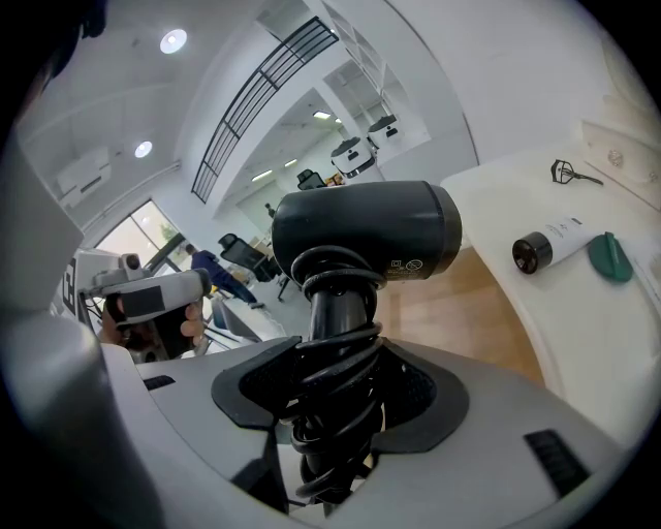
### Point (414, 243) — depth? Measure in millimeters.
91mm

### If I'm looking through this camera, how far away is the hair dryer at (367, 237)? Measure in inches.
3.7in

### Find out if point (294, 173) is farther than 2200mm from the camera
yep

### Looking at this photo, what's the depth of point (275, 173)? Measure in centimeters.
464.7cm

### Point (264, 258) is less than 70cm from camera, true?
nope

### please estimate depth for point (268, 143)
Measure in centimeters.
302.1cm

